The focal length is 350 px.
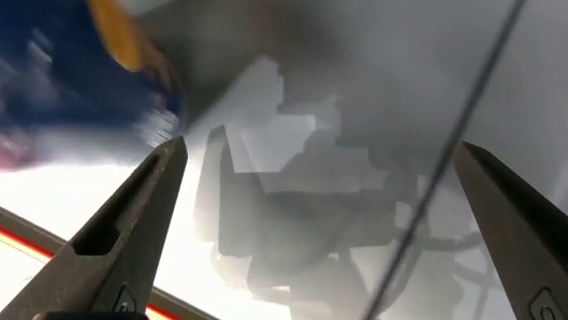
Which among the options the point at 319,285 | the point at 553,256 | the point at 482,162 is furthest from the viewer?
the point at 319,285

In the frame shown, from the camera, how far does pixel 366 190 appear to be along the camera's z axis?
0.617ft

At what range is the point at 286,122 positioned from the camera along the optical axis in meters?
0.189

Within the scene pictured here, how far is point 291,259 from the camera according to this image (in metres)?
0.181

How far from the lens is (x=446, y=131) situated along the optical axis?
0.195m

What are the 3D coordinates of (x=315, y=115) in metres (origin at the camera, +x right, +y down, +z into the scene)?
(0.017, -0.024, 0.190)

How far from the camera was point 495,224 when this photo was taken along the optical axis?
0.094 m

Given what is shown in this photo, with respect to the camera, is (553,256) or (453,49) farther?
(453,49)

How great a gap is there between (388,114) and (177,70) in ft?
0.382

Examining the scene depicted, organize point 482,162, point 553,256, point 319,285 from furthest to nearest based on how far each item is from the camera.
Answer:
point 319,285 → point 482,162 → point 553,256

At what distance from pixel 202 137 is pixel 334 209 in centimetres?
7.9

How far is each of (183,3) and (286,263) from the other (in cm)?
14.9

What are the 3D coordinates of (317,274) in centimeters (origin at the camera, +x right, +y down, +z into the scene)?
(1.7, 5.9, 18.1)

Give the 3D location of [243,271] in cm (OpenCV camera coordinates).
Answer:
(-2.1, 5.7, 17.9)

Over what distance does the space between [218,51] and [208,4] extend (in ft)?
0.086

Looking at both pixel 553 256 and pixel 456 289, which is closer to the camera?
pixel 553 256

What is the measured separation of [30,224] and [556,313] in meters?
0.205

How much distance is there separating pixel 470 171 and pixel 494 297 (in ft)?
0.395

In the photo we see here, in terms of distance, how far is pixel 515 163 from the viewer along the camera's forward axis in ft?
0.644

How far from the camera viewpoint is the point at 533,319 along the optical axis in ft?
0.262

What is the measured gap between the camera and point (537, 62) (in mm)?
201

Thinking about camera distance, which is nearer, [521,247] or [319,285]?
[521,247]

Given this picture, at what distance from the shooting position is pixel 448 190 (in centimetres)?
19.1
